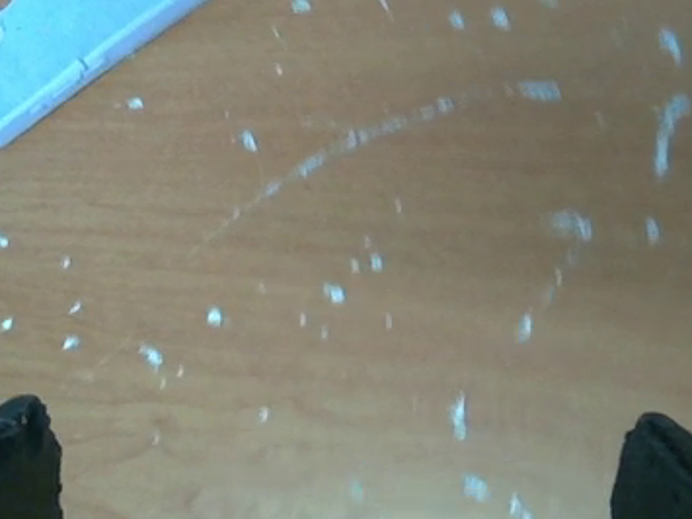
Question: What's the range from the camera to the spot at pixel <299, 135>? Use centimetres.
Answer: 23.2 centimeters

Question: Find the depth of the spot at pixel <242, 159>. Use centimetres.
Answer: 23.9 centimeters

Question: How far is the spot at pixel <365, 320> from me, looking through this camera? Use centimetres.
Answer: 22.0 centimeters

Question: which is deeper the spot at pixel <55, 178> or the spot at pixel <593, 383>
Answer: the spot at pixel <55, 178>

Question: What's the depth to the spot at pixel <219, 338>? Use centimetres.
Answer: 23.8 centimeters

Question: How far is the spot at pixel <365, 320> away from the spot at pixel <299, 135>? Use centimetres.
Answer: 6.0 centimeters

